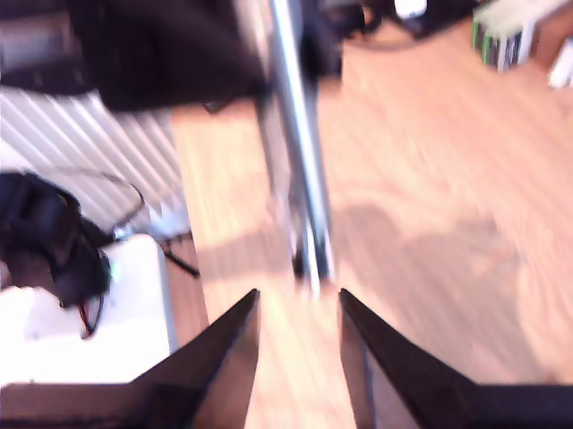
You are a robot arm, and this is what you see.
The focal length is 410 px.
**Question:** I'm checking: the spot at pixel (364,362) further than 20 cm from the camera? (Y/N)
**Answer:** N

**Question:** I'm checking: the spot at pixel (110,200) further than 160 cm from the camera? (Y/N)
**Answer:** N

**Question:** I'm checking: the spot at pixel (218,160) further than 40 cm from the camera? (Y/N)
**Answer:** Y

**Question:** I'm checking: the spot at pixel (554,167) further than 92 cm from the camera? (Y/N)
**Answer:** N

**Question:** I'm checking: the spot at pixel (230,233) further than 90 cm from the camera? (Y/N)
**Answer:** N

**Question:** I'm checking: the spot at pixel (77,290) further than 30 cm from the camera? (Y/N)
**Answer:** Y

